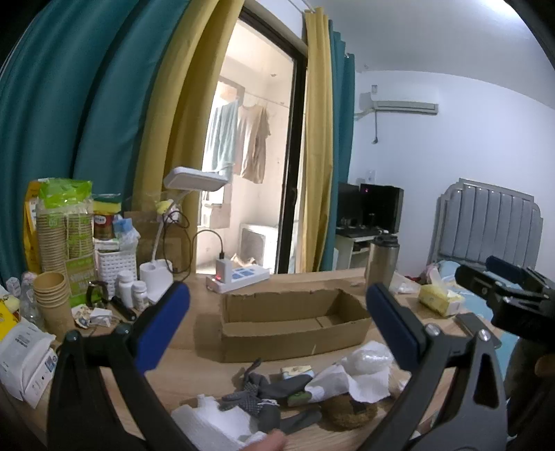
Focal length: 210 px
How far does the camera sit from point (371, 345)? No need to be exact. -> 0.30m
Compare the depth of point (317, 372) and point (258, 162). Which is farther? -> Point (258, 162)
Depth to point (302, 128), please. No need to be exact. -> 1.39m
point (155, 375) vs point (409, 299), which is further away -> Point (409, 299)
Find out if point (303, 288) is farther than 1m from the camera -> Nope
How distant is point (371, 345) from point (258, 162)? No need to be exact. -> 1.74m
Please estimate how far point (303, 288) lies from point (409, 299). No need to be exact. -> 0.32m
